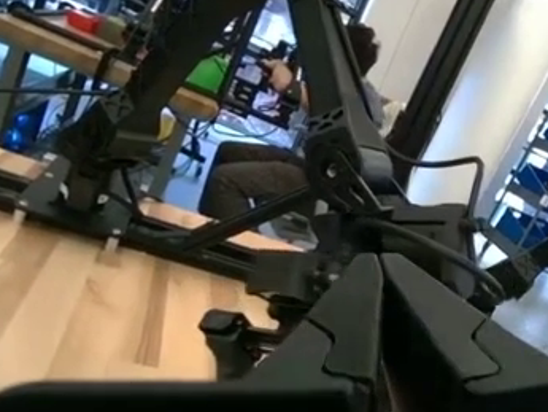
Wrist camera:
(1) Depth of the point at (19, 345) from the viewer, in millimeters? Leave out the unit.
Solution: 458
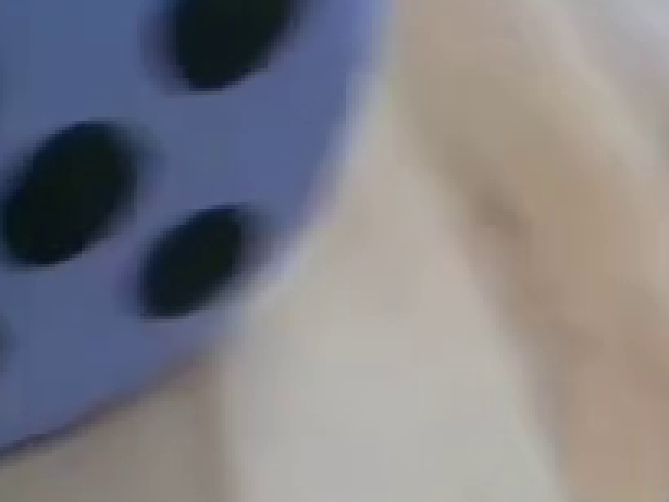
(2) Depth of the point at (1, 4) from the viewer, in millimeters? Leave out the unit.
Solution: 76
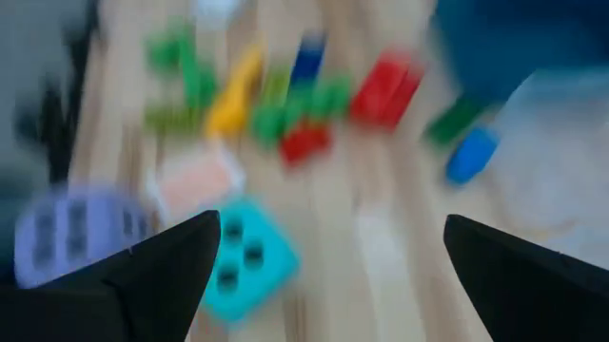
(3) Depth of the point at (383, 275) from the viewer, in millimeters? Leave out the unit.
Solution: 318
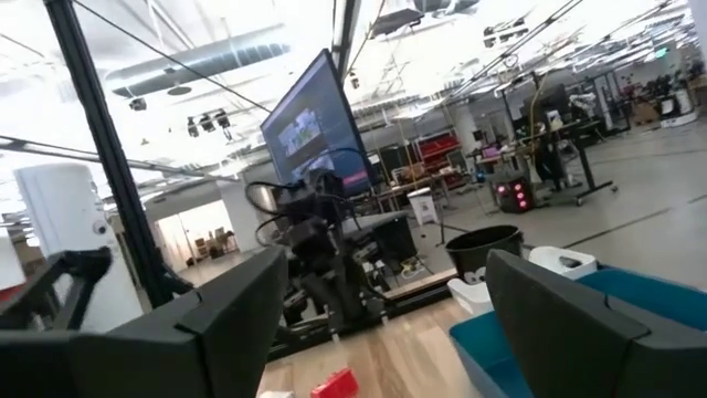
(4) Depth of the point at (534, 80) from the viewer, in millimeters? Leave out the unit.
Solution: 5132
